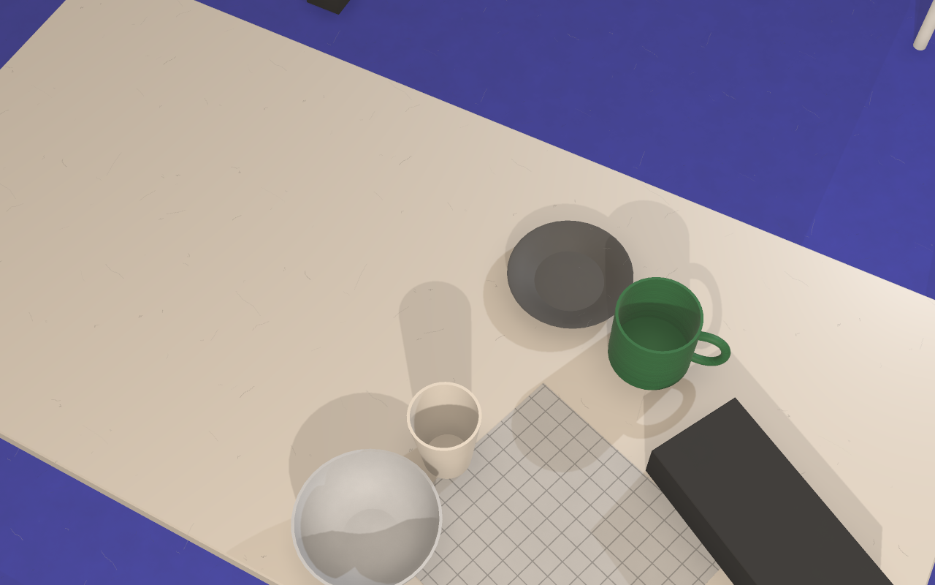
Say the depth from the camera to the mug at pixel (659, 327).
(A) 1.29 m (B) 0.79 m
(A) 1.29 m
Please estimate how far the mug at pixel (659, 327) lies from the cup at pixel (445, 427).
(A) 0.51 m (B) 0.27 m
(B) 0.27 m
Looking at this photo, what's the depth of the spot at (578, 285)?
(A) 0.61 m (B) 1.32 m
(B) 1.32 m
